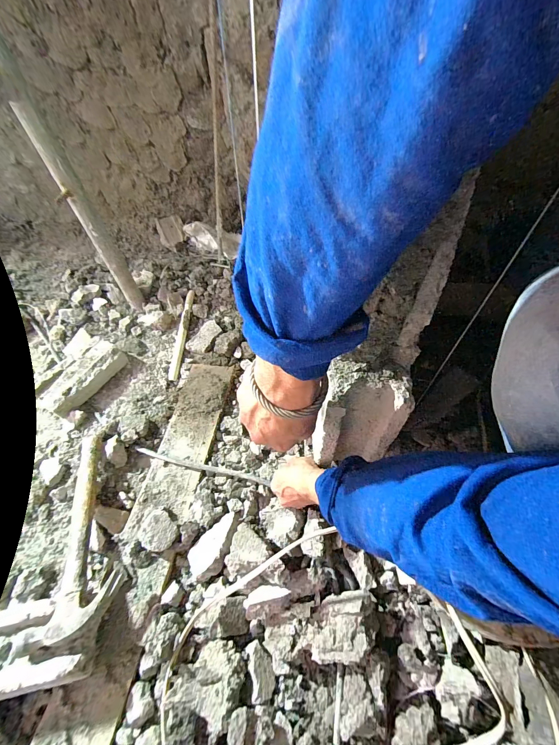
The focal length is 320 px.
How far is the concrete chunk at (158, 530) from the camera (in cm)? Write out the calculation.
Edge pixels: (170, 514), (142, 547)
Actual span: about 7.1 cm
Apparent span = sqrt((170 - 142)^2 + (547 - 514)^2) = 43 px
Distance = focal length * actual span / apparent span = 320 * 7.1 / 43 = 52.8 cm
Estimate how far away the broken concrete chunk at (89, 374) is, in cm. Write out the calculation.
Edge pixels: (48, 411), (117, 347)
Actual span: about 21.3 cm
Apparent span = sqrt((117 - 48)^2 + (411 - 347)^2) = 94 px
Distance = focal length * actual span / apparent span = 320 * 21.3 / 94 = 72.5 cm
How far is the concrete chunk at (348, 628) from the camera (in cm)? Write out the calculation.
Edge pixels: (346, 591), (346, 666)
Actual span: about 9.8 cm
Apparent span = 666 - 591 = 75 px
Distance = focal length * actual span / apparent span = 320 * 9.8 / 75 = 41.8 cm
